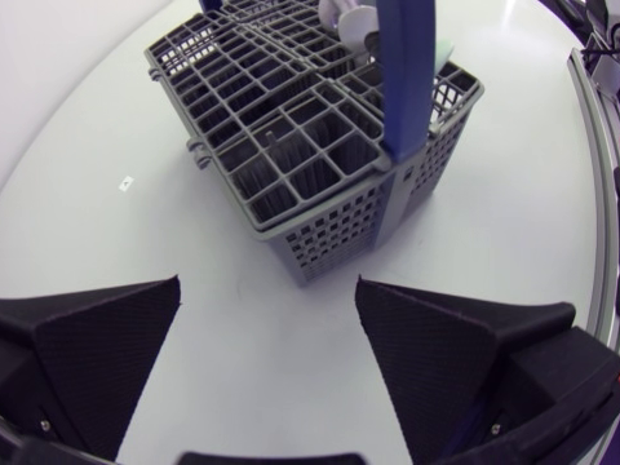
Query: From where this photo was taken, how far away is the spot at [478, 85] (inches)?
Result: around 5.5 inches
Query: Which would the camera see as farther away: the spot at [349, 434] or the spot at [102, 100]?
Result: the spot at [102, 100]
Query: Tell me the distance from the viewpoint to the spot at [423, 78]. Use inches.
Result: around 3.6 inches
Query: How much depth separates the spot at [340, 200] from the spot at [58, 63] (inches)?
Result: around 8.9 inches
Query: How far is the spot at [315, 342] from me, looking through this camera (inches)?
Result: around 8.0 inches
Query: Say how far the spot at [423, 78] is from the spot at [58, 63]. Use inches.
Result: around 26.2 inches
